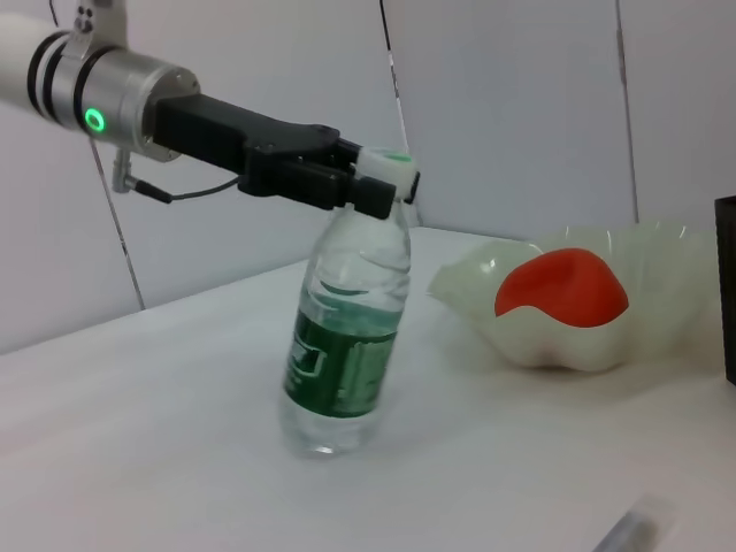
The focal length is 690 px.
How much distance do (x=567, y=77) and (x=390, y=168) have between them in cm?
39.5

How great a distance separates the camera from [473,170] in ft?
2.850

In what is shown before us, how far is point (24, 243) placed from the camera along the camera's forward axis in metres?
0.794

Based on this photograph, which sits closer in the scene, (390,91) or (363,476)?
(363,476)

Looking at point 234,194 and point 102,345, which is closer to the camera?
point 102,345

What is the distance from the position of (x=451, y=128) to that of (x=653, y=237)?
381 millimetres

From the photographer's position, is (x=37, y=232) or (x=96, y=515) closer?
(x=96, y=515)

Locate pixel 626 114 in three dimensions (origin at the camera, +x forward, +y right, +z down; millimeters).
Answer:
(636, 227, -148)

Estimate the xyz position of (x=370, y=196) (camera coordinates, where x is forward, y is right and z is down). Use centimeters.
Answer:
(35.9, -0.3, -4.2)

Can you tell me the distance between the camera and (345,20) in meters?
0.918

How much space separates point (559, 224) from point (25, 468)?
0.552 meters

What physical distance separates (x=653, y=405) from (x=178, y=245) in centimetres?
63.4

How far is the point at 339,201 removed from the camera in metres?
0.358

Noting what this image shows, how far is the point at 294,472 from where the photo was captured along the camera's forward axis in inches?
15.89

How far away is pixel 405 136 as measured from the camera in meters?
0.984

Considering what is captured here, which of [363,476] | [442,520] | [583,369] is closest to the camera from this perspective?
[442,520]

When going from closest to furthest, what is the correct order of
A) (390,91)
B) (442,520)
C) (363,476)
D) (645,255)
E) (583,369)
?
(442,520), (363,476), (583,369), (645,255), (390,91)

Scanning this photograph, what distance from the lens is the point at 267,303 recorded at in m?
0.771

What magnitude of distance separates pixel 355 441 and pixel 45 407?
309mm

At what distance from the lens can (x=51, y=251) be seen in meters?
0.808

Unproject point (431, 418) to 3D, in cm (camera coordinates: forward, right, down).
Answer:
(43.5, 3.5, 8.8)

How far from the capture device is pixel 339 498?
369 millimetres

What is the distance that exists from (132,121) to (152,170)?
490 mm
